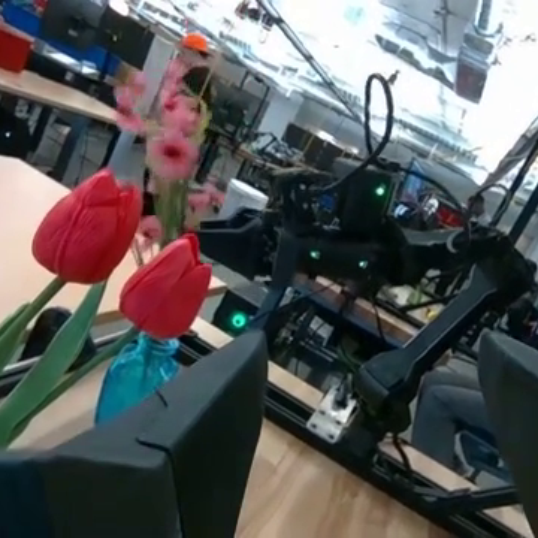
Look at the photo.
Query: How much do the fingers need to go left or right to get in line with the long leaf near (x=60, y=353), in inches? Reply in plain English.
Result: Seen from the wrist camera, the long leaf near (x=60, y=353) is offset from the fingertips by 5 inches to the left.
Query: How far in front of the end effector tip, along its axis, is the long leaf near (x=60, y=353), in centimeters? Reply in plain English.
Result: Along where the gripper points, the separation between its tips and the long leaf near (x=60, y=353) is 9 centimeters.
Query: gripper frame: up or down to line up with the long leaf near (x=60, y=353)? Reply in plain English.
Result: For pointing at the long leaf near (x=60, y=353), the required vertical shift in the gripper's own frame is down.
